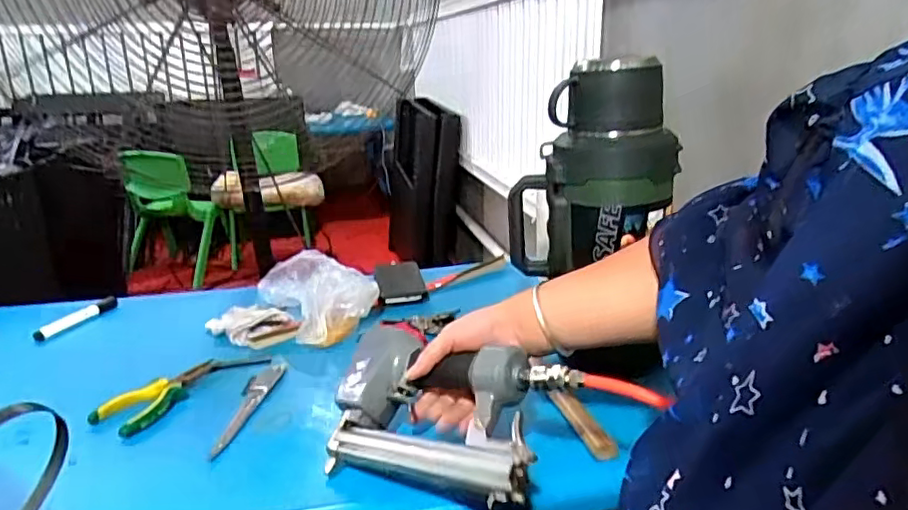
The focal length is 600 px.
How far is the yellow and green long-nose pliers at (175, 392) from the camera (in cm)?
73.5
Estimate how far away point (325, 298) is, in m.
0.870
